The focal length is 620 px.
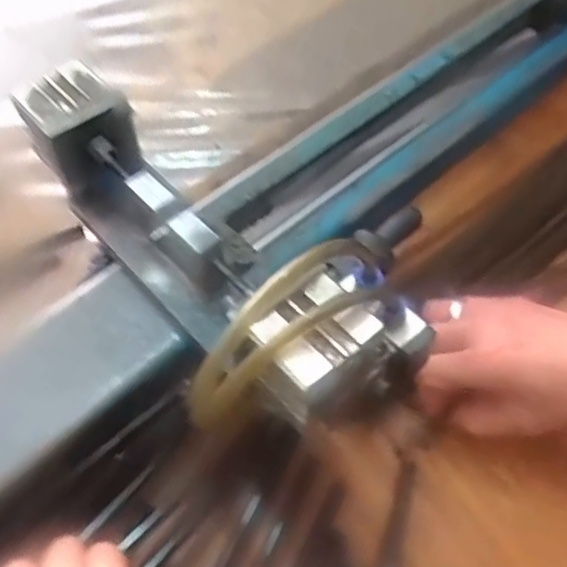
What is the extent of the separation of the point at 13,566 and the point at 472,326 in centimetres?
28.1

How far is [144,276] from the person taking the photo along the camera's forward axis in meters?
0.379

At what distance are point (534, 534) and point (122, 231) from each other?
31.9 centimetres

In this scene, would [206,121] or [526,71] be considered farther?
[206,121]

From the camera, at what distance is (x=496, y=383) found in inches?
14.56

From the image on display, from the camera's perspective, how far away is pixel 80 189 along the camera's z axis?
392 mm

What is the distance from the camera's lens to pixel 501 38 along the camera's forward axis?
1.851 feet

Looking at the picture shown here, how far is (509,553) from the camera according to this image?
15.08 inches

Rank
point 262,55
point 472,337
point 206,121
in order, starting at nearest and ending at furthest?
point 472,337, point 206,121, point 262,55

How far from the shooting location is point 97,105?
0.378 m

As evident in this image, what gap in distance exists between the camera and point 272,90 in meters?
0.711

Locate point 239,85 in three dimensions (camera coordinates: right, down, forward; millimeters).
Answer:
(-52, -231, 721)

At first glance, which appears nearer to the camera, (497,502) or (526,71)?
(497,502)

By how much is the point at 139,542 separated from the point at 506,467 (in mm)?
237

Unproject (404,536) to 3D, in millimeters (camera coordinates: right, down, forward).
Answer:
(75, 156, 387)

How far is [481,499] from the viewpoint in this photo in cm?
39.9

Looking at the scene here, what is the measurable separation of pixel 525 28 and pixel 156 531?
0.517 metres

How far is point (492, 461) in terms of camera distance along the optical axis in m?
0.409

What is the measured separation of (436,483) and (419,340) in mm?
130

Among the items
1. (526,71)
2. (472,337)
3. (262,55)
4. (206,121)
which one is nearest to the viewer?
(472,337)

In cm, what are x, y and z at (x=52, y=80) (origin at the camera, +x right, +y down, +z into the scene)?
(-14.7, -12.8, 39.2)

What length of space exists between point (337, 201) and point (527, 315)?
0.148m

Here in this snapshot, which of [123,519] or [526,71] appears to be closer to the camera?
[123,519]
